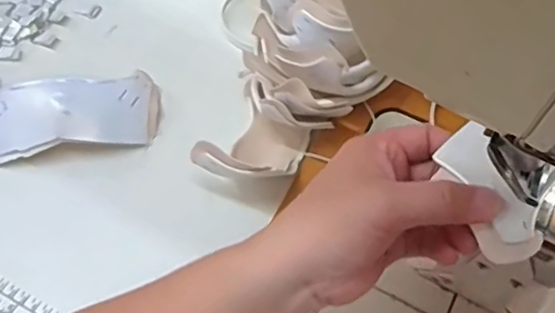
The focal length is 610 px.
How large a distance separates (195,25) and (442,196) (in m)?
0.372

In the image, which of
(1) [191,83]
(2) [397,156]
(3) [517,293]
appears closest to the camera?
(2) [397,156]

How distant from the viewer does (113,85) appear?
506 millimetres

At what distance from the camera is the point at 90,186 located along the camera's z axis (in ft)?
1.725

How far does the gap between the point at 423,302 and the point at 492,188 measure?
0.173 metres

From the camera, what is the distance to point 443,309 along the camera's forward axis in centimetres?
43.9

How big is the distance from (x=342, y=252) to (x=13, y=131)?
0.322 m

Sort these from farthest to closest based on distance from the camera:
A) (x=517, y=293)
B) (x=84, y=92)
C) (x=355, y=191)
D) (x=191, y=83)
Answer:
(x=191, y=83), (x=84, y=92), (x=517, y=293), (x=355, y=191)

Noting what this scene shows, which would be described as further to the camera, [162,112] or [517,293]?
[162,112]

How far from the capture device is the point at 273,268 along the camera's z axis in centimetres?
29.1

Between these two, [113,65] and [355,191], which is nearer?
[355,191]

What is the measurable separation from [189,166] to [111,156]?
0.064 m

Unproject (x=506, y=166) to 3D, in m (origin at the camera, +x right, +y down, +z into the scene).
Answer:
(0.104, 0.005, 0.270)

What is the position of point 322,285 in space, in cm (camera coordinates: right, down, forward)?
(2.2, 6.1, 29.7)

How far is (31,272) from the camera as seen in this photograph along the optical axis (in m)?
0.539

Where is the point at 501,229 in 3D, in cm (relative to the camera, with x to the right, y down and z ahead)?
(10.8, 3.5, 28.9)

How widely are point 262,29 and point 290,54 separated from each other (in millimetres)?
97

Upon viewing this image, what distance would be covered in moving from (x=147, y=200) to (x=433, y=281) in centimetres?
24.7

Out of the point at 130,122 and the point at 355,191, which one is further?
the point at 130,122

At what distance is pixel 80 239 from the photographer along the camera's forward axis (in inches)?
21.25

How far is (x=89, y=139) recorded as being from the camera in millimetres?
492

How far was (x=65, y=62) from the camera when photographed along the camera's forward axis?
558 millimetres

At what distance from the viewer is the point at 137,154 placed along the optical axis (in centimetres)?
52.1
